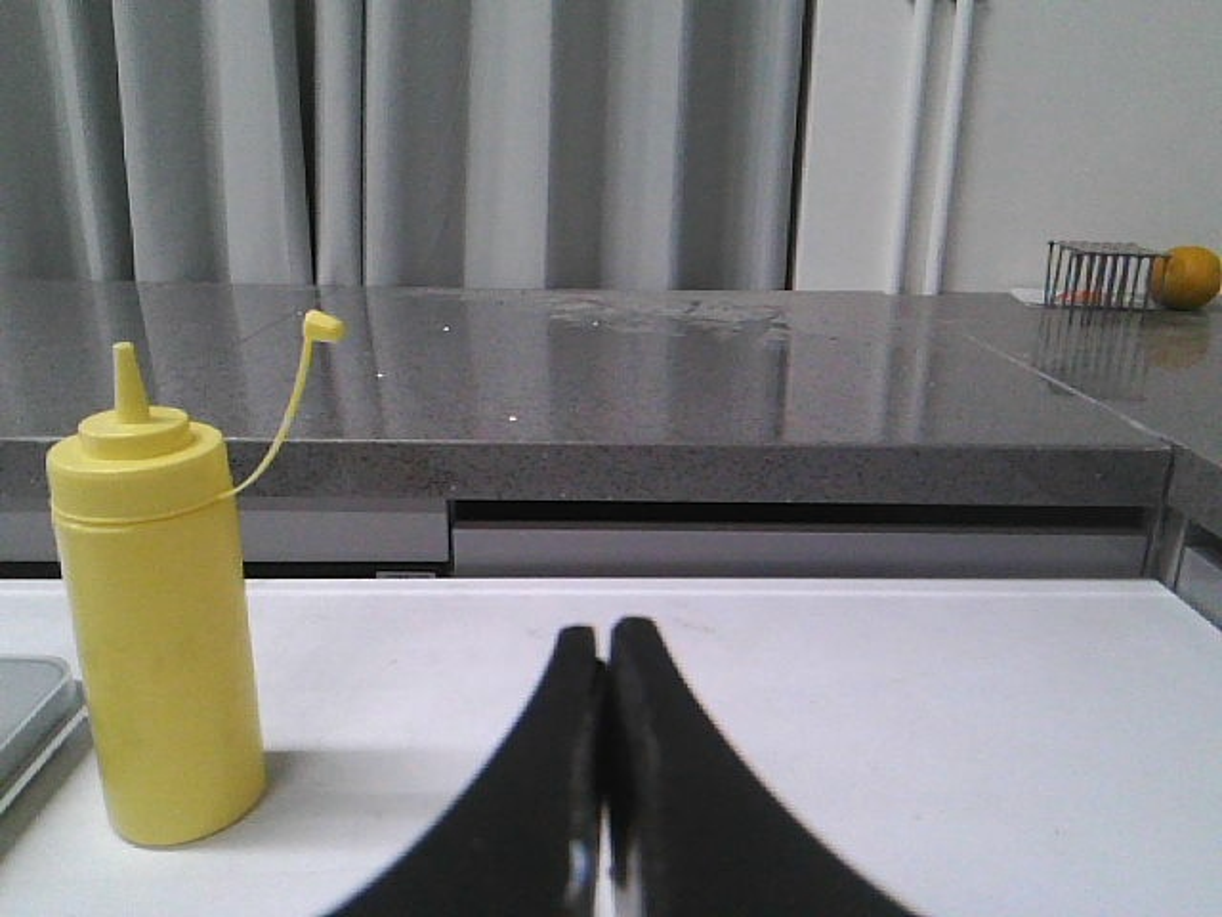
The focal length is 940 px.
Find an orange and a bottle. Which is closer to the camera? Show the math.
Orange: pixel (1188, 279), depth ≈ 104.3 cm
Bottle: pixel (159, 621), depth ≈ 33.1 cm
Comparison: 33.1 < 104.3
Closer: bottle
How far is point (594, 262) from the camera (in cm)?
122.7
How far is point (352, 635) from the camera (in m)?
0.542
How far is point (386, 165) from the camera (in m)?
1.126
